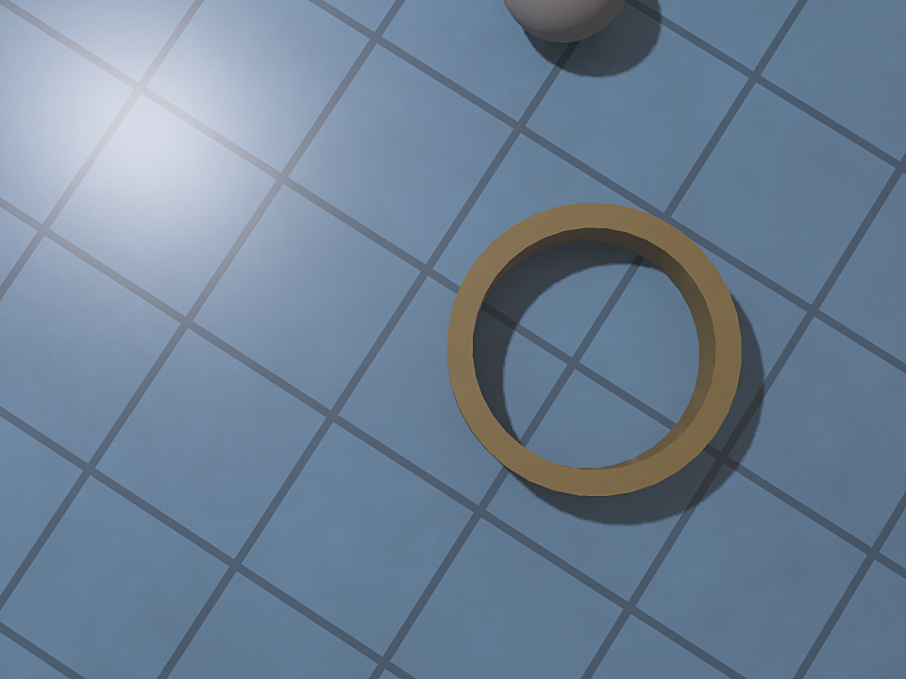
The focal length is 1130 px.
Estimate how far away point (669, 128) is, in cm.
38.4
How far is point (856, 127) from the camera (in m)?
0.38
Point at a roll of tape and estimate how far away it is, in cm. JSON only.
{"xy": [693, 289], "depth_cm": 36.1}
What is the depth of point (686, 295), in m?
0.37
